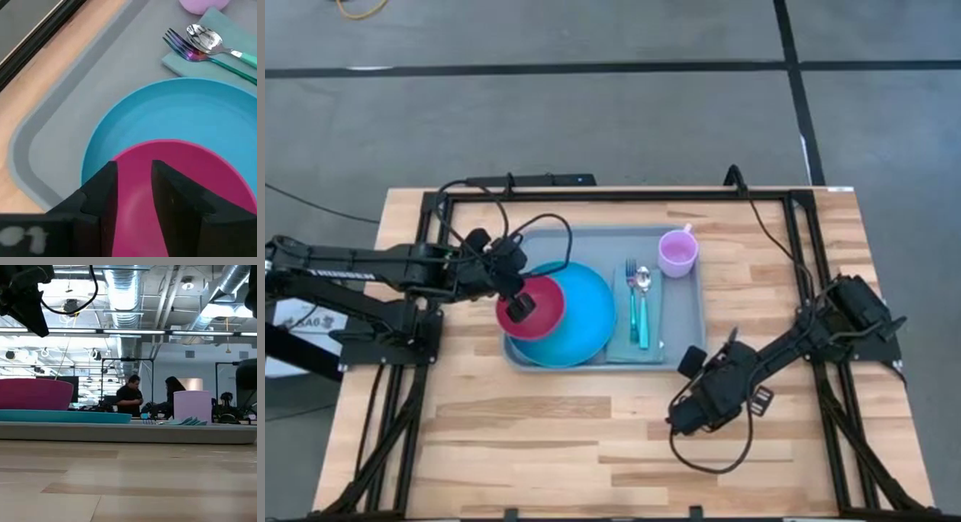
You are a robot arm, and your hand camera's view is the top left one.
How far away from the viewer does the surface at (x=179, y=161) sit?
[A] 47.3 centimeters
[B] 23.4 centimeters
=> B
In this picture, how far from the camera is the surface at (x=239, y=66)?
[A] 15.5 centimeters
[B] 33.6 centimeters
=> B
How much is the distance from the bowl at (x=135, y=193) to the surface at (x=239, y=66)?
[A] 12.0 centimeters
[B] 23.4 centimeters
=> B
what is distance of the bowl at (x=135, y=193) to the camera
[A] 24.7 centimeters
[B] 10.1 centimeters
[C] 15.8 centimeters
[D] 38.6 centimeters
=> A
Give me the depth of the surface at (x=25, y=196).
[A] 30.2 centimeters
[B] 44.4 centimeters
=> A
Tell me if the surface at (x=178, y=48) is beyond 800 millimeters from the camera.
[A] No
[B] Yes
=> A
